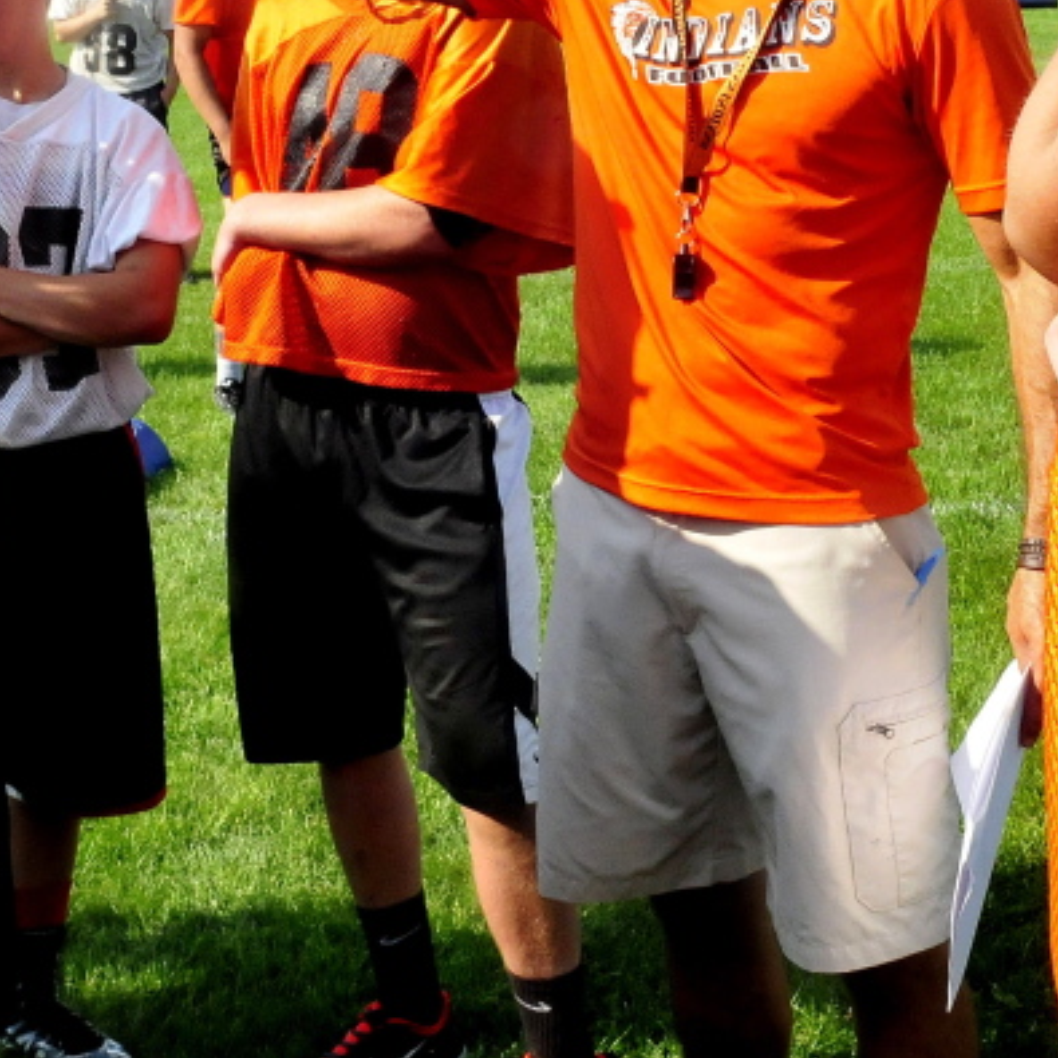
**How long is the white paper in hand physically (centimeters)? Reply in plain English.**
25 cm end to end.

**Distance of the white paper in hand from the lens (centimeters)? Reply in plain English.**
The depth is 204 cm.

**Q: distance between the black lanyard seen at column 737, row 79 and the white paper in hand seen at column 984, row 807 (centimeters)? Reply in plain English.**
Around 92 cm, point to point.

